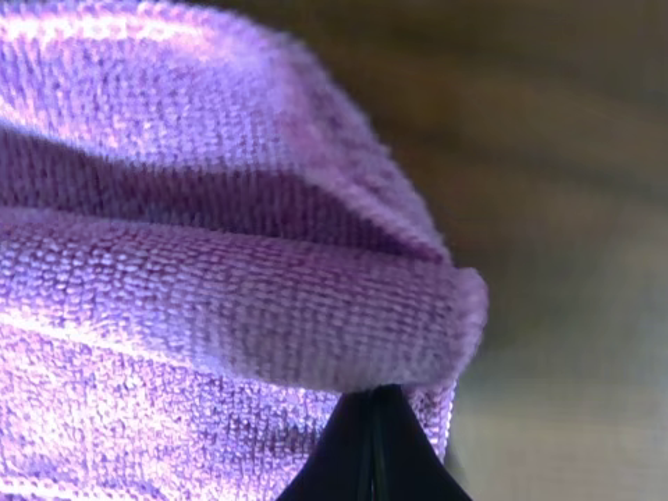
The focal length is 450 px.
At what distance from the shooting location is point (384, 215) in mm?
80

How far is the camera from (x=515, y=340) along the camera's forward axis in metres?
0.089

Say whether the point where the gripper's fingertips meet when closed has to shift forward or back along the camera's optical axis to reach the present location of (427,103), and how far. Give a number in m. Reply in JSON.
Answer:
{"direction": "back", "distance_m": 0.021}

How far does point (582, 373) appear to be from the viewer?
0.298 ft

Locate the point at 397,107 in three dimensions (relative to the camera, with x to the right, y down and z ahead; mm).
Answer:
(11, -24, 74)

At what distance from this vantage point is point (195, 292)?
82 mm

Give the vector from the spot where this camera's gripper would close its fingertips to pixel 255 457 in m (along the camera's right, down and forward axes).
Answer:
(-0.024, 0.012, 0.009)

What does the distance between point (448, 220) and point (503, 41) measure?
3.1 centimetres

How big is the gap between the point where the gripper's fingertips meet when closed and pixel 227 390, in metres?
0.029

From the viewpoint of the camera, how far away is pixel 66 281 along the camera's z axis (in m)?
0.084

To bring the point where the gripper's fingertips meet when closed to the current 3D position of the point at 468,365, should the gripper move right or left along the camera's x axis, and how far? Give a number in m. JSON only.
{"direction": "right", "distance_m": 0.022}

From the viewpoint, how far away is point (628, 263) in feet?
0.263

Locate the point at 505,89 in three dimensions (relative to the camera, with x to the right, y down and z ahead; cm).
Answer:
(2.8, -2.6, 7.1)

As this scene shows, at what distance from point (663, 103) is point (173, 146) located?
8.3cm

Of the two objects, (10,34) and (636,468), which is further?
(636,468)

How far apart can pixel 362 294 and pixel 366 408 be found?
0.020m

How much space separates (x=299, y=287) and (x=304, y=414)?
0.032 m

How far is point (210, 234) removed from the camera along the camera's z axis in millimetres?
87

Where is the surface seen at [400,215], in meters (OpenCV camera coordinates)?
(0.012, -0.006, 0.080)

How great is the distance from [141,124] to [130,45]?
1.3 centimetres

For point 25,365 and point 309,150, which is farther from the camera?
point 25,365

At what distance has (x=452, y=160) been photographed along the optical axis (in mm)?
77

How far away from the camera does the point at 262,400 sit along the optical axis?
0.097m

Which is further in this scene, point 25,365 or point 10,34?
point 25,365

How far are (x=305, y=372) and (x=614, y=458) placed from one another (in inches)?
3.00
